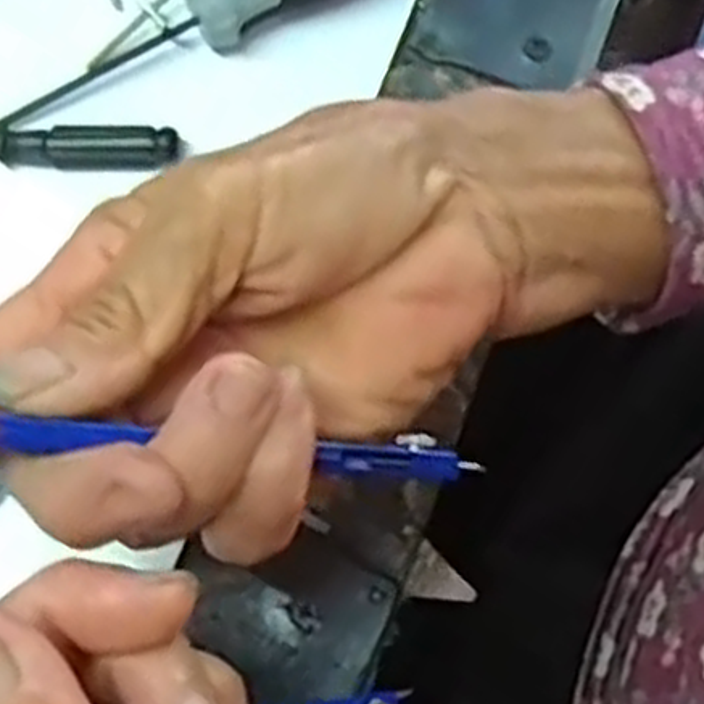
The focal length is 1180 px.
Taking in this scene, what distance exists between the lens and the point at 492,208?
23.5cm

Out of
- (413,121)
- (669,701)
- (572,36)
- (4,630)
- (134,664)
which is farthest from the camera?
(572,36)

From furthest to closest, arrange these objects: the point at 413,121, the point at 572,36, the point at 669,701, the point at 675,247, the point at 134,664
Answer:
the point at 572,36
the point at 669,701
the point at 675,247
the point at 413,121
the point at 134,664

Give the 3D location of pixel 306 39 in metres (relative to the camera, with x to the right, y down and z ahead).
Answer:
(-0.013, -0.089, 0.331)

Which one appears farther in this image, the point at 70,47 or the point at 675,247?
the point at 70,47

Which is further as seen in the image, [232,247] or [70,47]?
[70,47]

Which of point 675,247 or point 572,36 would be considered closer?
point 675,247

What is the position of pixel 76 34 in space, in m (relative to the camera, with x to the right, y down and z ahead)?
(-0.080, -0.092, 0.332)

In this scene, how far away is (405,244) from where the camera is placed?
0.225 meters

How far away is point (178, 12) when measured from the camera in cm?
32.8

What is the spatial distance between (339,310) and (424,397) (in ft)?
0.080

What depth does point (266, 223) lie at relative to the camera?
8.32 inches

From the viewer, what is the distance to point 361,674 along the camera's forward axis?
281 mm

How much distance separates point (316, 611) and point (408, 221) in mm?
107

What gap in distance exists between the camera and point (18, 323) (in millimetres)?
223

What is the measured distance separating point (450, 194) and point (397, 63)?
0.385ft

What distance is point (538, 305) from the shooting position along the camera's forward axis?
24.7cm

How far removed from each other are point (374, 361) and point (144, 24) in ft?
0.487

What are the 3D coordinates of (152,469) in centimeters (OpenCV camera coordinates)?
(-3.3, 1.9, 19.4)

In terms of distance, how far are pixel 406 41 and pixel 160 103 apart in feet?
0.240

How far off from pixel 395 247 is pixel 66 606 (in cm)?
8.8

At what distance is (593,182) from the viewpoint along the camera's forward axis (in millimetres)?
248

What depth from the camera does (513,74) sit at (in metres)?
0.333
